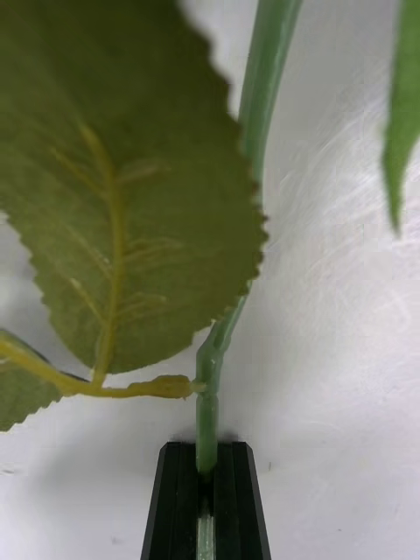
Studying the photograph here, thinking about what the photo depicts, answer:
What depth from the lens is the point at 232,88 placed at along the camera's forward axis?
6.2 cm

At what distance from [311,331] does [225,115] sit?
56mm

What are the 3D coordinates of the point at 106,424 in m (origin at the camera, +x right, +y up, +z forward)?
(-0.029, -0.041, 0.098)

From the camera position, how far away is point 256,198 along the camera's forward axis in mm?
71

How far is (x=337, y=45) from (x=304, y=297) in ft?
0.172

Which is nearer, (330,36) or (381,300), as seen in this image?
(330,36)

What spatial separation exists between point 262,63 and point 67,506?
138 mm

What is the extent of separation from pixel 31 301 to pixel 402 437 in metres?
0.115

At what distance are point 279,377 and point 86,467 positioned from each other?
0.066 m

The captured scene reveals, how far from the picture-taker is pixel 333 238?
3.09 inches

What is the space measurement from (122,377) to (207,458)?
33 millimetres

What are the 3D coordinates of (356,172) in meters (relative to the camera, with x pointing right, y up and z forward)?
(0.032, 0.023, 0.072)

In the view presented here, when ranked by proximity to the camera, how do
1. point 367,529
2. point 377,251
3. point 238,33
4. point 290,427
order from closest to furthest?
point 238,33, point 377,251, point 290,427, point 367,529

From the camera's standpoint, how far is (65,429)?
98mm

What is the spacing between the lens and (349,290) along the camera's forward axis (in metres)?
0.084

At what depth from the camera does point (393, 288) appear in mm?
85

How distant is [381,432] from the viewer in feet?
0.348

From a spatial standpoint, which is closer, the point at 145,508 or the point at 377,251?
the point at 377,251

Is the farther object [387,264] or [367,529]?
[367,529]

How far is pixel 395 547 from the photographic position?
0.133 m

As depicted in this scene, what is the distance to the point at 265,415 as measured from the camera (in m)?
0.100

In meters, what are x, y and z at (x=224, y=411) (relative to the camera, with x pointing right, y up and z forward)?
(0.005, -0.038, 0.098)

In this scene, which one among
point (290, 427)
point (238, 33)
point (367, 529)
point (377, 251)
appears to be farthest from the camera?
point (367, 529)
